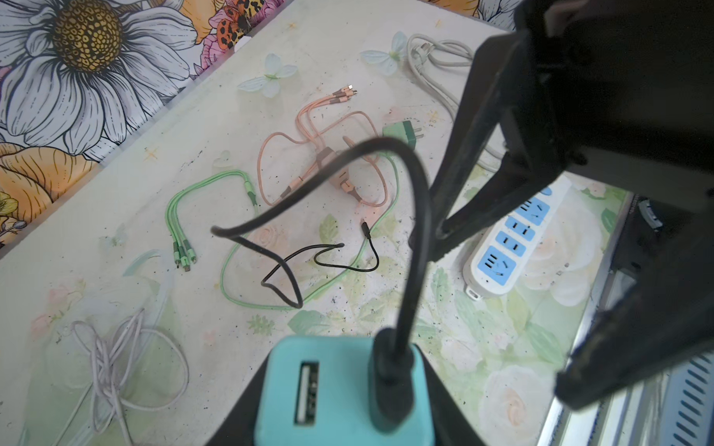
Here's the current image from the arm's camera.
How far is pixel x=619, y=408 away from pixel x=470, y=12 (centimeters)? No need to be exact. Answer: roughly 68 centimeters
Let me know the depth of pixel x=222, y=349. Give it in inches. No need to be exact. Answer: roughly 13 inches
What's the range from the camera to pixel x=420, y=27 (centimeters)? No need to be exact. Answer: roughly 52 centimeters
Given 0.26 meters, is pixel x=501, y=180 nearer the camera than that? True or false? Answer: true
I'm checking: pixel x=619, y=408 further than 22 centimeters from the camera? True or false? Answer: true
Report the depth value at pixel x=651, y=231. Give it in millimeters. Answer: roughly 353 millimeters
